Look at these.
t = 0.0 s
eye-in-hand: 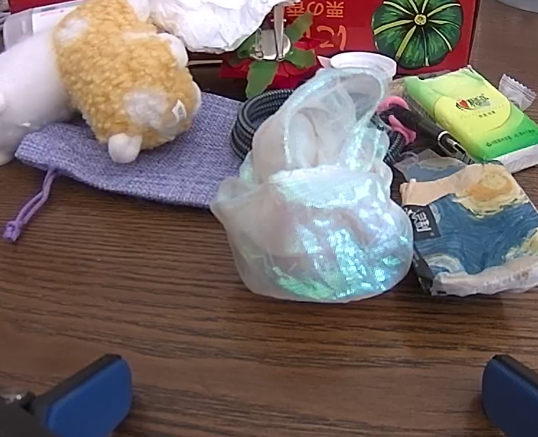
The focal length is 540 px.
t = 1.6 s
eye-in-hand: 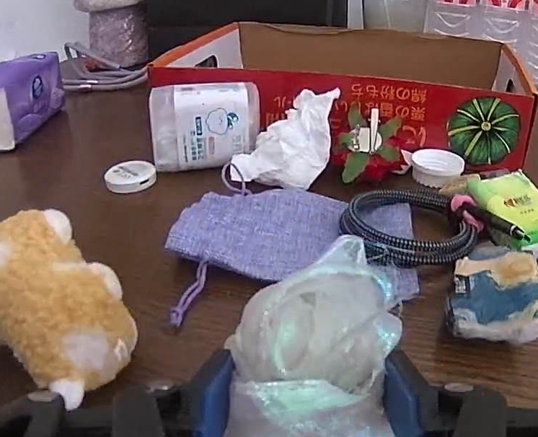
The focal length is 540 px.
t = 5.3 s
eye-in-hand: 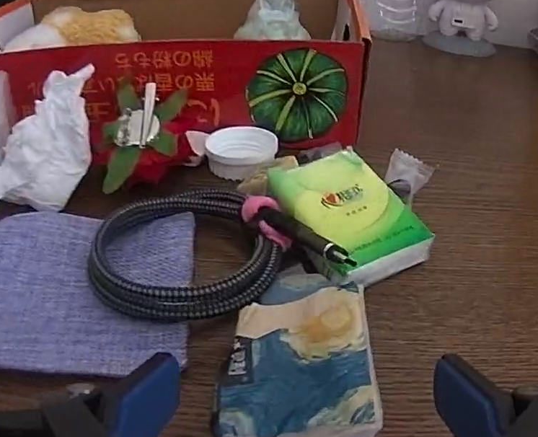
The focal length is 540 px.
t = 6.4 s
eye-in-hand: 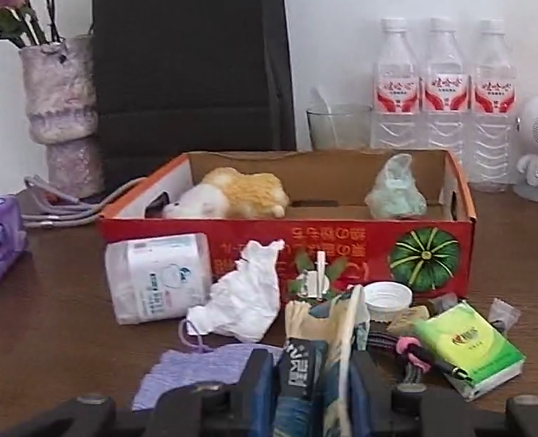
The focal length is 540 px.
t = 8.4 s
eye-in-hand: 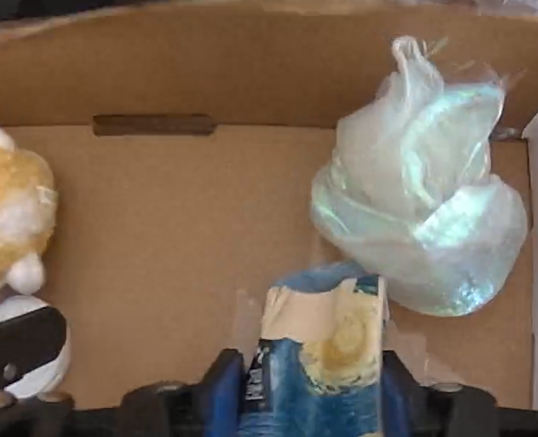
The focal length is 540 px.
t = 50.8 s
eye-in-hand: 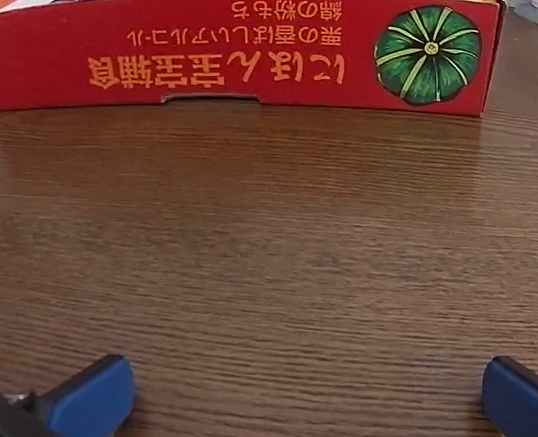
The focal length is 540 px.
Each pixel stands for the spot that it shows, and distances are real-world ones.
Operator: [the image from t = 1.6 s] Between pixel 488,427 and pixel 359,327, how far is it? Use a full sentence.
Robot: Pixel 359,327 and pixel 488,427 sit about 5.5 cm from each other.
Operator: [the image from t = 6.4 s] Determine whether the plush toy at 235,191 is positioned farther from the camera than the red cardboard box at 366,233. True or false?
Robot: true
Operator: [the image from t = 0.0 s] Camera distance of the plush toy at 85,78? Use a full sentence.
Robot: The camera sees the plush toy at 85,78 at a depth of 23.5 cm.
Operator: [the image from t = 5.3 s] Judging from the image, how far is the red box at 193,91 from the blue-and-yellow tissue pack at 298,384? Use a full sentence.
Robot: As the crow flies, the red box at 193,91 to the blue-and-yellow tissue pack at 298,384 is 20.4 cm.
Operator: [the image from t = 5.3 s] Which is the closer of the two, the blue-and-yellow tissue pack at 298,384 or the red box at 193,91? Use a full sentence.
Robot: Comparing how far the blue-and-yellow tissue pack at 298,384 and the red box at 193,91 are from the camera, the nearer is the blue-and-yellow tissue pack.
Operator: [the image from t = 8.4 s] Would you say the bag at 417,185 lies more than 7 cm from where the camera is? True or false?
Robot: true
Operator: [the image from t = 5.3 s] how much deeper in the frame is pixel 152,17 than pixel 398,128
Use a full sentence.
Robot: Measured from the camera, pixel 152,17 sits behind pixel 398,128 by 13.9 cm.
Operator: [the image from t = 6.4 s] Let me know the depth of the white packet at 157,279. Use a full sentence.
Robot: From the lens, the white packet at 157,279 is about 41.5 cm away.
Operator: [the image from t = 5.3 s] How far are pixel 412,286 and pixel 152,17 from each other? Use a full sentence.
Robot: The 3D distance between pixel 412,286 and pixel 152,17 comes to 39.6 cm.
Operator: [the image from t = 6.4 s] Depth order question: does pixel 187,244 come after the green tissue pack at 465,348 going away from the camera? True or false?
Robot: true
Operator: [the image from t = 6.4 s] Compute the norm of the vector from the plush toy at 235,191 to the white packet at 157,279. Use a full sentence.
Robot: distance from the plush toy at 235,191 to the white packet at 157,279 is roughly 20.4 cm
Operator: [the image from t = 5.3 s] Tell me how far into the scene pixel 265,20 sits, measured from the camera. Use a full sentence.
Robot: The distance from the camera to pixel 265,20 is 42.1 cm.
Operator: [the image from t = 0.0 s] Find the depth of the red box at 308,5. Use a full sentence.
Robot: The red box at 308,5 appears at a camera distance of 31.7 cm.
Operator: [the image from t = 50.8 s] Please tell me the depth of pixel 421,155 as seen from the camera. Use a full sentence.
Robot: The camera is separated from pixel 421,155 by 25.9 cm.
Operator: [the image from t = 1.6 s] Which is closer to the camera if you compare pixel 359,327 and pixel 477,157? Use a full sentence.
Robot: From the camera's viewpoint, the closer of pixel 359,327 and pixel 477,157 is pixel 359,327.
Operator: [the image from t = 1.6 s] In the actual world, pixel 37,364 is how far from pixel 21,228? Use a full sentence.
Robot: As the crow flies, pixel 37,364 to pixel 21,228 is 6.5 cm.
